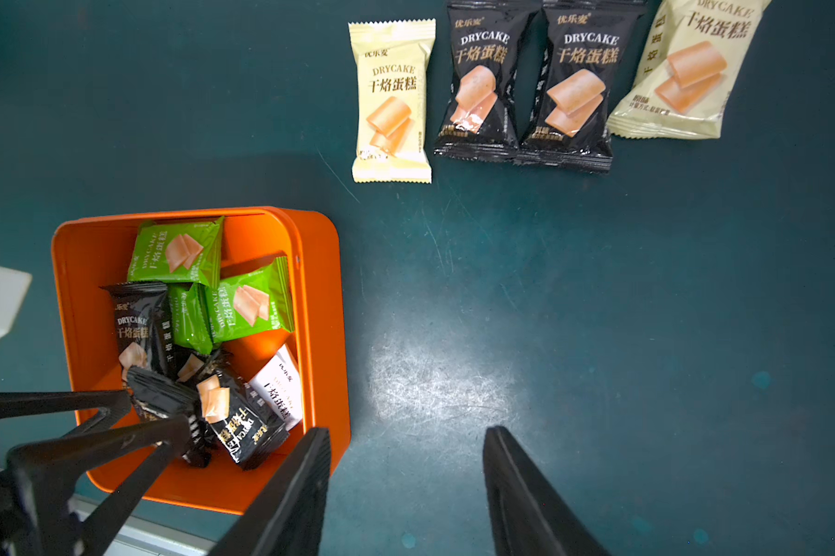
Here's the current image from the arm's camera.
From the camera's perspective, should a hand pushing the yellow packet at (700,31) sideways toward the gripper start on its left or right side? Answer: right
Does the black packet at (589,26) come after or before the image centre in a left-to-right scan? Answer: after
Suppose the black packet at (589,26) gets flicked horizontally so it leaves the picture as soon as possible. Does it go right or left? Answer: right
